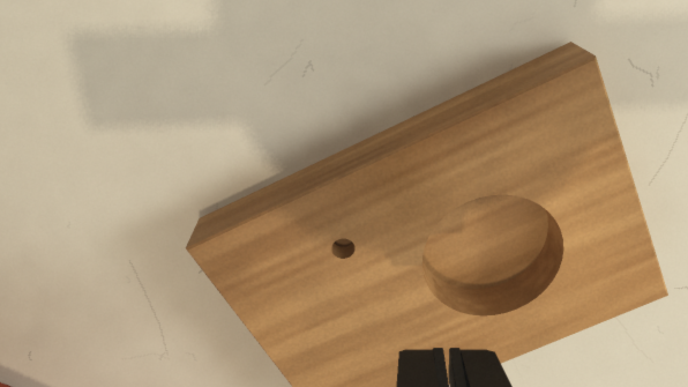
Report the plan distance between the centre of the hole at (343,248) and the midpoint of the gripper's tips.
about 20 mm
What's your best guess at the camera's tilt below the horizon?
about 63°
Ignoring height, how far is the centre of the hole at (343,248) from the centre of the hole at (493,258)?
about 35 mm
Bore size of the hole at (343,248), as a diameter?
about 5 mm
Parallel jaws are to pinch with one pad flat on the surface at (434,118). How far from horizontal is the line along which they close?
about 0°
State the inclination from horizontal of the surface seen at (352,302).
about 0°
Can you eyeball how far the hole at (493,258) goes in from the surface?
about 11 mm
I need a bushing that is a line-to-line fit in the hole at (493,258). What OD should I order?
about 34 mm
